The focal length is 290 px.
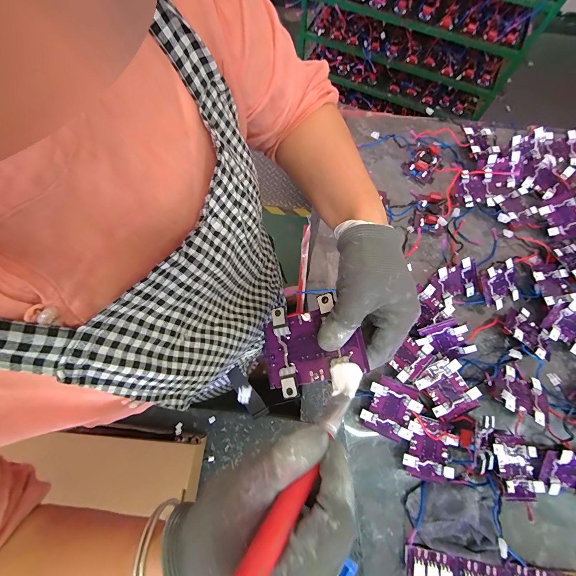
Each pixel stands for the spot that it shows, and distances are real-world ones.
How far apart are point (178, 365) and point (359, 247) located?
0.171 m

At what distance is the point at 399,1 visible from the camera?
1053mm

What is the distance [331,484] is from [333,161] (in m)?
0.273

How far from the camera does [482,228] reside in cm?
67.4

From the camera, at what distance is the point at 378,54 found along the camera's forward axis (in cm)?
118.1

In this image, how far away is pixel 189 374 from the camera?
233 mm

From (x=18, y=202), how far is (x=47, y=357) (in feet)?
0.261

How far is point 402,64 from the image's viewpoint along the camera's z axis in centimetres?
116.6

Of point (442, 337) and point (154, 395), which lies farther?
point (442, 337)

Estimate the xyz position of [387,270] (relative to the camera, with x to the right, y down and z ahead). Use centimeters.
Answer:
(7.9, -1.4, 22.9)

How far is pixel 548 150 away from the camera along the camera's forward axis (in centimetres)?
70.4

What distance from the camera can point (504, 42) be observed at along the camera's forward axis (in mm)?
1029

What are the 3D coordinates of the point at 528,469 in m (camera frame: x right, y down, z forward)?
(0.411, 0.310, 0.493)

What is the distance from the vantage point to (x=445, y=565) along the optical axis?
1.487 ft

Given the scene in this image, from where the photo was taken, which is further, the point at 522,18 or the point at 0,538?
the point at 522,18

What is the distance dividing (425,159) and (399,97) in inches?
33.80

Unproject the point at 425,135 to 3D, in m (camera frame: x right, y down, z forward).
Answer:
(0.362, -0.403, 0.758)

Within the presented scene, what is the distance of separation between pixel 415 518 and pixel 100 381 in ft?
1.805

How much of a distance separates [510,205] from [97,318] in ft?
2.655

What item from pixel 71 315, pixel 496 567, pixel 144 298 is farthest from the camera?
pixel 496 567

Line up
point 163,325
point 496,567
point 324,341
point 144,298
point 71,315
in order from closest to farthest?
point 71,315
point 144,298
point 163,325
point 324,341
point 496,567

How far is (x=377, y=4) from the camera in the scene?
1.048 metres

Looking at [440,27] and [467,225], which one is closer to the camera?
[467,225]
